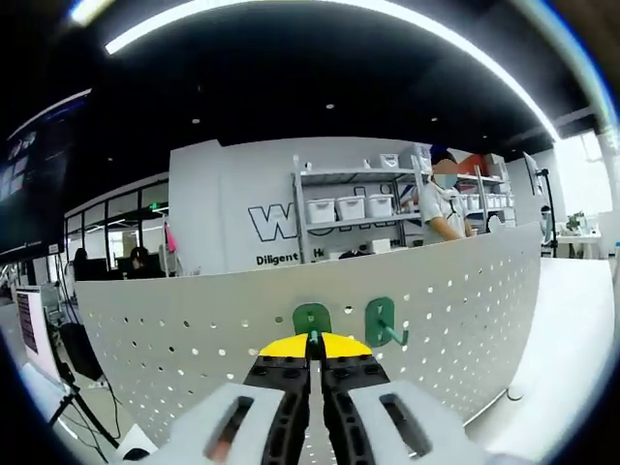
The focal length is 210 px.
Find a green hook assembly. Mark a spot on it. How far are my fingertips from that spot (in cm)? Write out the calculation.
Where the fingertips would meet: pixel (307, 317), depth ≈ 12.4 cm
Green hook assembly: pixel (312, 317), depth ≈ 13.2 cm
Forward = object depth − fingertip depth = 13.2 − 12.4 = 0.8 cm
Right of the fingertips ≈ 0.3 cm
Down from the fingertips ≈ 0.3 cm
Straight-line distance = √(forward² + right² + down²) = √(0.8² + 0.3² + 0.3²) = 0.9 cm
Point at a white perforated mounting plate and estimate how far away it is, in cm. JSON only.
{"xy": [194, 339], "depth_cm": 13.2}
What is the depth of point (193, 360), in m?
0.13
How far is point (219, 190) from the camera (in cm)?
243.3
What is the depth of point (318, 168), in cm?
269.5
